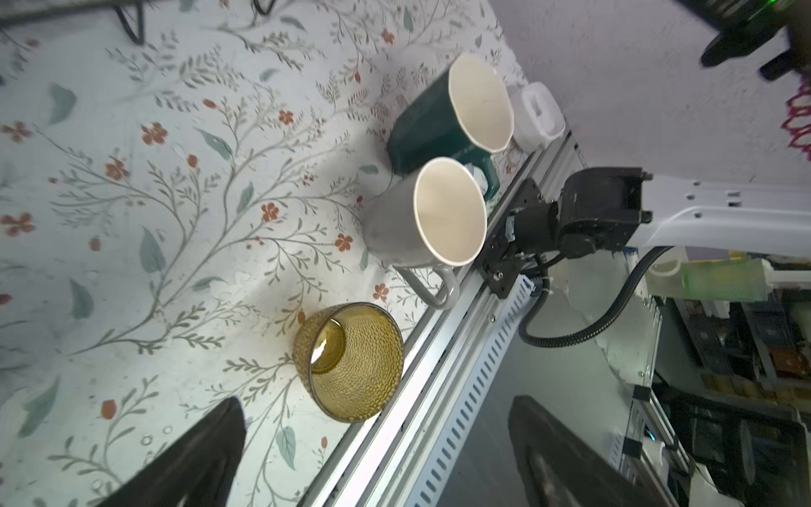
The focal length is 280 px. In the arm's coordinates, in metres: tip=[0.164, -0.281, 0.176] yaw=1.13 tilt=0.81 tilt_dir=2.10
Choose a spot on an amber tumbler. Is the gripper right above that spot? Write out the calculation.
Amber tumbler: pixel (347, 347)
Going straight down, the gripper lands at: (273, 349)
Error right in the image ≈ 0.064 m
Error up in the image ≈ -0.003 m
Image right, in the arm's axes = (cos(yaw), sin(yaw)) = (cos(1.13), sin(1.13)) = (0.427, 0.904)
Image up, in the arm's axes = (-sin(yaw), cos(yaw)) = (-0.904, 0.427)
Move = error right · image right + error up · image up = 0.064 · (0.427, 0.904) + (-0.003) · (-0.904, 0.427) = (0.030, 0.057) m
Target = tip + move = (0.164, -0.281) + (0.030, 0.057) = (0.194, -0.224) m
Length of the move = √(0.030² + 0.057²) = 0.064 m
Lined up (within 0.02 m)? 0.064 ≥ 0.02, so no
